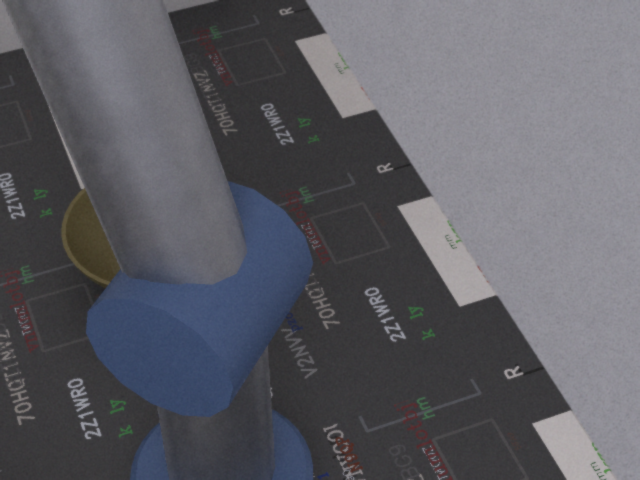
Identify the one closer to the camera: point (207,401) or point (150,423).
point (207,401)
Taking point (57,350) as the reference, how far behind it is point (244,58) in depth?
212 mm
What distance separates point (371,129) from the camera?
1060 mm
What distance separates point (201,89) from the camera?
1096 mm
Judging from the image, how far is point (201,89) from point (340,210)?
178 mm
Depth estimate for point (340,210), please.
999 mm
